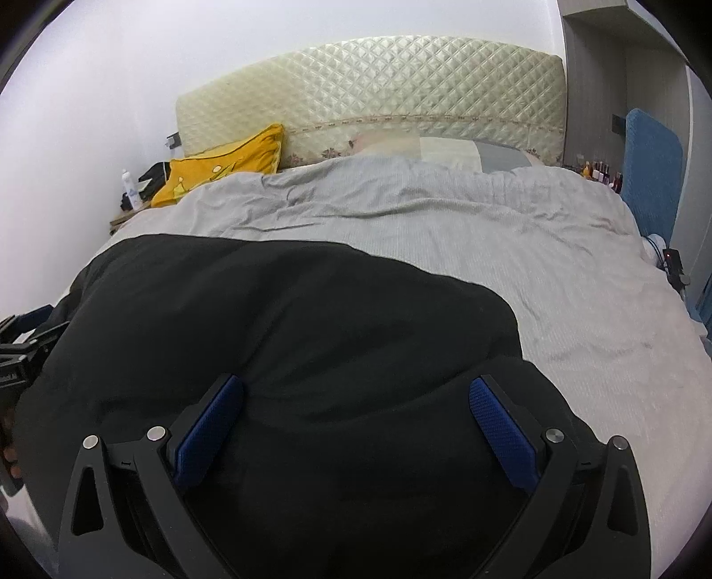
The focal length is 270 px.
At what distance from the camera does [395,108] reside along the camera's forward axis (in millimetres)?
839

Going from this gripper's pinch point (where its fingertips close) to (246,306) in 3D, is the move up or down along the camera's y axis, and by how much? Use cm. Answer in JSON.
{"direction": "up", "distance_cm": 3.2}

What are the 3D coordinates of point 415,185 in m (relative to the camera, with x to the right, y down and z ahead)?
(0.131, -0.238, 0.538)

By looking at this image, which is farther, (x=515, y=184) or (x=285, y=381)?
(x=515, y=184)

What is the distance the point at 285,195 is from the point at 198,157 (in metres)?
0.790

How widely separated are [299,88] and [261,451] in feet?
3.856

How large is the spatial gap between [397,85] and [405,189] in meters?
0.610

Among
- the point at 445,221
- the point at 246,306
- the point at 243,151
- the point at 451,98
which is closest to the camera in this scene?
the point at 246,306

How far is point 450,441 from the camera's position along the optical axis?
0.308 ft

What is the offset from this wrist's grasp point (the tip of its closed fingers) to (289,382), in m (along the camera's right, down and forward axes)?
(-0.029, 0.001, -0.016)

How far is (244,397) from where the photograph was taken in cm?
11.2

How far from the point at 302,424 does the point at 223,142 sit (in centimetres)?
132.6

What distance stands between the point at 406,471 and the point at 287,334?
3.07 inches

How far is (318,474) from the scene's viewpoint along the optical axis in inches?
3.39

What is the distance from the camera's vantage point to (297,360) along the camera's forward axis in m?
0.116

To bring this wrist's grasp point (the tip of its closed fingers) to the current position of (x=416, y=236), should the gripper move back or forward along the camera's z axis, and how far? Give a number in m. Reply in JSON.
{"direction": "forward", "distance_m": 0.326}

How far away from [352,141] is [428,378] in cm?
105.5

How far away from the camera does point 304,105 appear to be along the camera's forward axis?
88.1cm

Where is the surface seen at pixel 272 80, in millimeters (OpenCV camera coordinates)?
(-333, -885, 819)

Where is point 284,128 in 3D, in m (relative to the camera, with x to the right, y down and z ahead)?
(-0.287, -0.700, 0.948)

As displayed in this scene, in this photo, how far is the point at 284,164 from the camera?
1.054 m

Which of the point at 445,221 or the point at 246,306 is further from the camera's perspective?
the point at 445,221

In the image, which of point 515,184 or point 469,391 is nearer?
point 469,391

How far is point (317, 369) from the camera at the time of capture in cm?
11.5

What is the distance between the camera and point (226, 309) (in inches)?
4.85

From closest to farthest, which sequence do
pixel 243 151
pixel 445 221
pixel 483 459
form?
1. pixel 483 459
2. pixel 445 221
3. pixel 243 151

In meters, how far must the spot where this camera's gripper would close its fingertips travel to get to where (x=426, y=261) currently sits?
0.310
